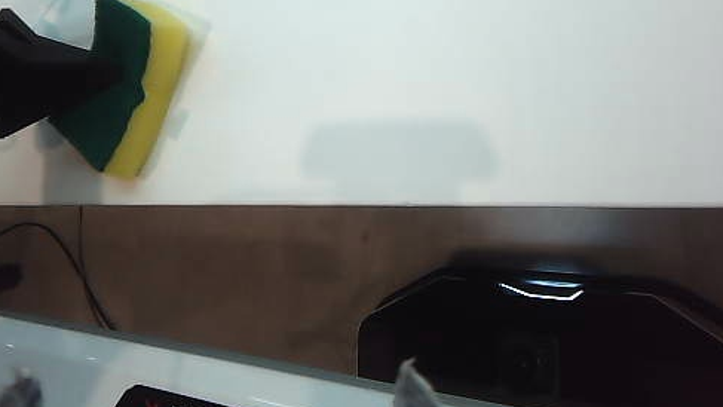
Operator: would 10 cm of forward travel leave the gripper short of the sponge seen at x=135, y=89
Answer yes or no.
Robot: Yes
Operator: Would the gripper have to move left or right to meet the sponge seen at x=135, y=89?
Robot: Left
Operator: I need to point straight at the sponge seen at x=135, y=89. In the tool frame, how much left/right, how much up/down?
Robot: 8.8 cm to the left and 12.0 cm down
